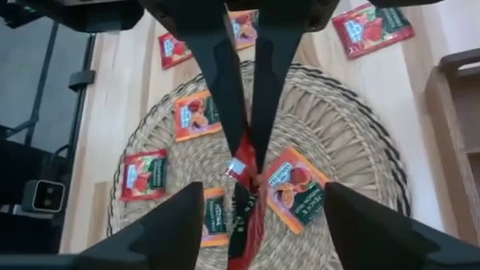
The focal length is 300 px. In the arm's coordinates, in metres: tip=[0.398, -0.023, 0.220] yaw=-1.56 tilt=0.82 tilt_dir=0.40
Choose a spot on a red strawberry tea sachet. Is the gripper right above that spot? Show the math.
Red strawberry tea sachet: pixel (370, 27)
Going straight down, the gripper lands at: (327, 235)
Offset right in the image ≈ 0.077 m
Offset up in the image ≈ 0.235 m
Image right, in the arm's axes = (cos(yaw), sin(yaw)) = (cos(-1.56), sin(-1.56)) = (0.011, -1.000)
Image up, in the arm's axes = (-sin(yaw), cos(yaw)) = (1.000, 0.011)
Move = offset right × image right + offset up × image up = 0.077 × (0.011, -1.000) + 0.235 × (1.000, 0.011) = (0.236, -0.074) m
New position = tip + move = (0.398, -0.023) + (0.236, -0.074) = (0.634, -0.097) m
Distance to move = √(0.236² + (-0.074)²) = 0.247 m
Lined up (within 0.02 m)? 0.247 ≥ 0.02, so no
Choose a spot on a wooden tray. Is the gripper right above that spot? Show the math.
Wooden tray: pixel (477, 89)
Going straight down, the gripper lands at: (327, 235)
Offset right in the image ≈ 0.155 m
Offset up in the image ≈ 0.129 m
Image right, in the arm's axes = (cos(yaw), sin(yaw)) = (cos(-1.56), sin(-1.56)) = (0.011, -1.000)
Image up, in the arm's axes = (-sin(yaw), cos(yaw)) = (1.000, 0.011)
Move = offset right × image right + offset up × image up = 0.155 × (0.011, -1.000) + 0.129 × (1.000, 0.011) = (0.131, -0.154) m
New position = tip + move = (0.398, -0.023) + (0.131, -0.154) = (0.529, -0.177) m
Distance to move = √(0.131² + (-0.154)²) = 0.202 m
Lined up (within 0.02 m)? 0.202 ≥ 0.02, so no
